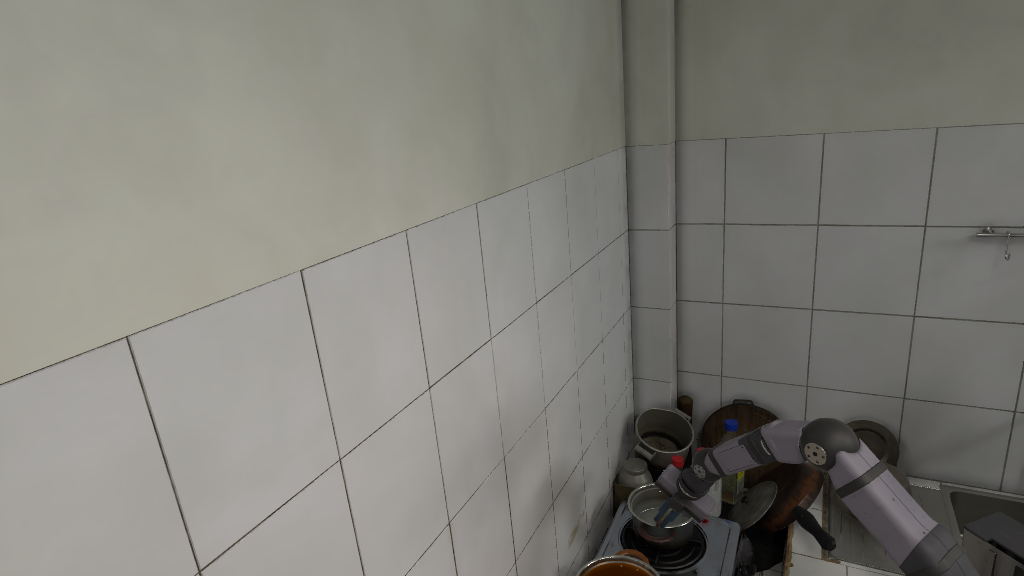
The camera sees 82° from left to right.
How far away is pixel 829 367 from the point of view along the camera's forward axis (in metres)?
1.770

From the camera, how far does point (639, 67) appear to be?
5.454ft

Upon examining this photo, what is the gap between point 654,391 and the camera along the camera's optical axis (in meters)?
1.957

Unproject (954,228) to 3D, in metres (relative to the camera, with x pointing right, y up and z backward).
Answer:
(1.137, 0.153, -1.524)

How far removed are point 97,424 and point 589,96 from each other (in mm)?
1250

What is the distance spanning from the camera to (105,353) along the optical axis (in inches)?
19.43

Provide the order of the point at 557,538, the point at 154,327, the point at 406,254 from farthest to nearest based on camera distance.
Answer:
1. the point at 557,538
2. the point at 406,254
3. the point at 154,327

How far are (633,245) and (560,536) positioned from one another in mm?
869

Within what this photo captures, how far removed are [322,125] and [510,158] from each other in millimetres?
476

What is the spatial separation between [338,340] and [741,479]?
5.071ft

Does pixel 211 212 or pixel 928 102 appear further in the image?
pixel 928 102

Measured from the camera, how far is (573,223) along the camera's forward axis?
141.5 cm

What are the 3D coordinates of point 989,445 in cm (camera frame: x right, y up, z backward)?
(132.2, -43.6, -164.3)

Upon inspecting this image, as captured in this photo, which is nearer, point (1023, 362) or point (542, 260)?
point (542, 260)

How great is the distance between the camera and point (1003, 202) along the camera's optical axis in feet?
4.798

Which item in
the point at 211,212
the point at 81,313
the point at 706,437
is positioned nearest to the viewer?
the point at 81,313

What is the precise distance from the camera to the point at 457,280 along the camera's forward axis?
0.972 m

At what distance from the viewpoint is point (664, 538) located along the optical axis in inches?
58.50

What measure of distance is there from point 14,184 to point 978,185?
72.95 inches

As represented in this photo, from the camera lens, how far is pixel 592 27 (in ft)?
4.755

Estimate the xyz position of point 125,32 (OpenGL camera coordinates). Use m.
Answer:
(-0.321, 0.212, -0.492)

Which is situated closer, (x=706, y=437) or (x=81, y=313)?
(x=81, y=313)

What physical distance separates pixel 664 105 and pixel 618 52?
0.194m
